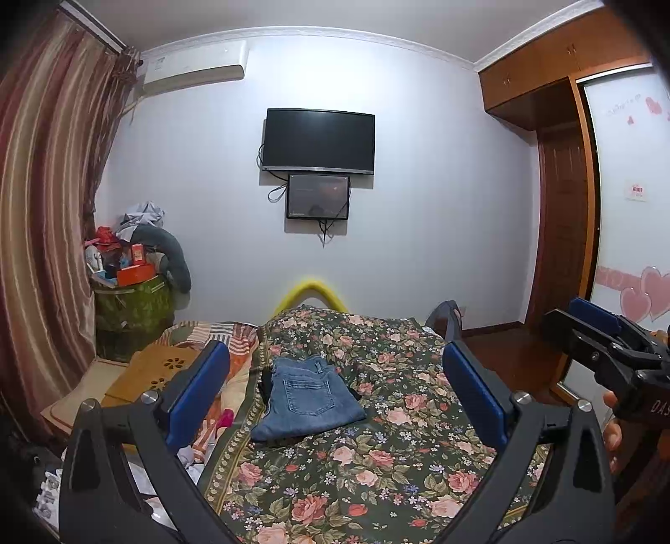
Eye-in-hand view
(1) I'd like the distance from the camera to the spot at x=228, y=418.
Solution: 497 millimetres.
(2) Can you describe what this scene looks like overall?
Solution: This is a bedroom with pale walls, seen past the dark arms of grippers in the foreground. Clothing lies on a bed with a flowery cover, and two dark screens are mounted on the wall beyond it. A striped curtain hangs on the left, near a pile of belongings, and there are wooden cupboards on the right.
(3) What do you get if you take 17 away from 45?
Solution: Taking 17 away from 45 leaves 28.
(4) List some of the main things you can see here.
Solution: Bed, jeans, two wall screens, air conditioner, curtain, wooden cupboards, gripper arms
